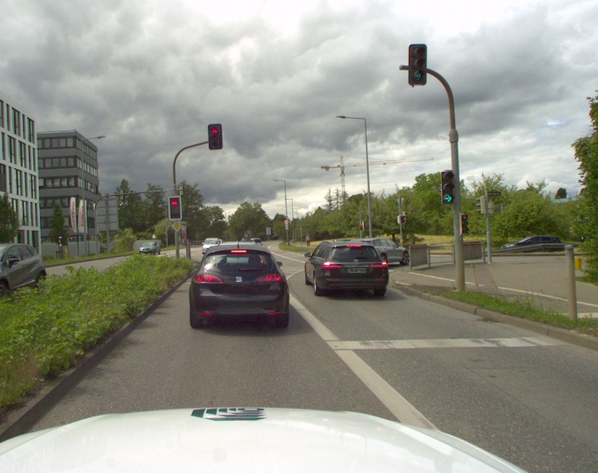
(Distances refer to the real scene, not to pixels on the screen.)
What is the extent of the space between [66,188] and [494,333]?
2979 inches

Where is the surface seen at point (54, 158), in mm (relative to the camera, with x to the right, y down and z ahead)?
(-41784, -13103, 69333)

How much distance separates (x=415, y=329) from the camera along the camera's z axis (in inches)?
305

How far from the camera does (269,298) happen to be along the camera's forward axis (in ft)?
24.0

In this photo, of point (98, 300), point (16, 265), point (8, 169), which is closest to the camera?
point (98, 300)

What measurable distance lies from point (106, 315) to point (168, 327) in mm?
1273

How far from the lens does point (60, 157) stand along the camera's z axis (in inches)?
2738

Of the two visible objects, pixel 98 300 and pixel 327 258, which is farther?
pixel 327 258

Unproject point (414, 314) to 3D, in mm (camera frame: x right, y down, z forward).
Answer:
(2123, 1512, 9321)

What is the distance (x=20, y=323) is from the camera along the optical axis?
5.40m

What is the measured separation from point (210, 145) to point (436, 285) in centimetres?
1150

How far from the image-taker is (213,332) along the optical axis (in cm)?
708

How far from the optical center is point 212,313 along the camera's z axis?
7194mm

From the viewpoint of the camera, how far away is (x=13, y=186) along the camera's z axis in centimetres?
4576

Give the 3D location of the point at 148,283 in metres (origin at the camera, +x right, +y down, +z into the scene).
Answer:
(-3.65, 1.10, 10.09)

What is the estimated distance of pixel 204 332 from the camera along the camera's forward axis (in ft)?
23.7

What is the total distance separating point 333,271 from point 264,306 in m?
4.27

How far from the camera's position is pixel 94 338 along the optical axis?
5385 millimetres

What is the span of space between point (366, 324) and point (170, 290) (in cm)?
624

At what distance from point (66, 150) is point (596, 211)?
74.3m

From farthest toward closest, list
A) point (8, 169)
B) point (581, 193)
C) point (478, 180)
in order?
point (478, 180), point (8, 169), point (581, 193)

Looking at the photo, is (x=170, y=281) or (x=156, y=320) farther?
(x=170, y=281)
